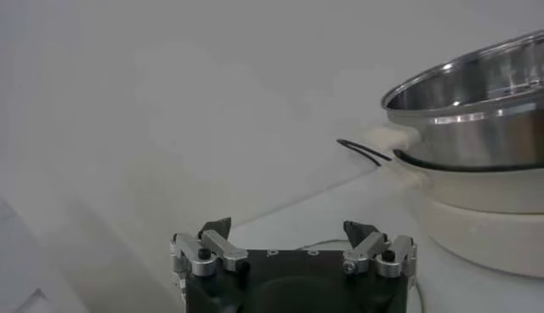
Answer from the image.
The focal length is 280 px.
the spot at <489, 230> distance from lens - 31.2 cm
nearest pick (the spot at <288, 22>, the spot at <493, 90>) - the spot at <493, 90>
the spot at <339, 60> observed depth - 62.5 cm
viewer distance to the spot at <269, 193> - 69.6 cm
the spot at <104, 150> depth value - 62.7 cm
the spot at <53, 43> camera range - 55.6 cm
